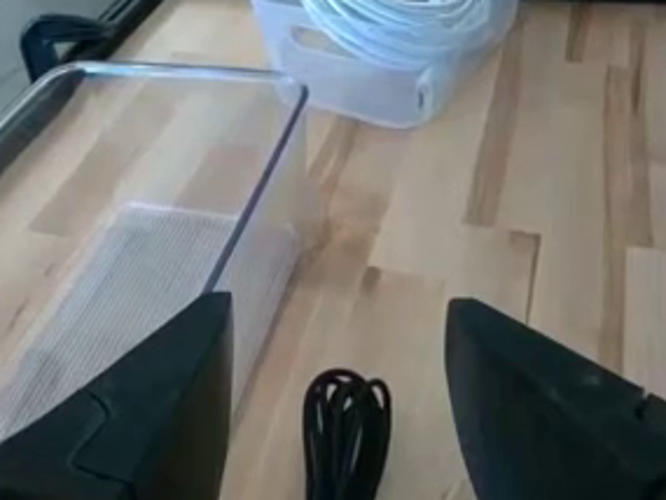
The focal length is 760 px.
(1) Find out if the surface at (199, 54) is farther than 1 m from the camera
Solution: No.
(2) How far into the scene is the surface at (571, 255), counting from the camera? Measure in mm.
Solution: 414 mm.
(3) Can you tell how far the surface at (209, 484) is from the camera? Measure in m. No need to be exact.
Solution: 0.09 m.
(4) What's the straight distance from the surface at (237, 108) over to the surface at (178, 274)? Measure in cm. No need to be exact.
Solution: 17 cm.
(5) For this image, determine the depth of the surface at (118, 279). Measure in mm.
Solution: 427 mm.
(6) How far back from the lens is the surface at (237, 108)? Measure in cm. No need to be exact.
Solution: 54 cm.
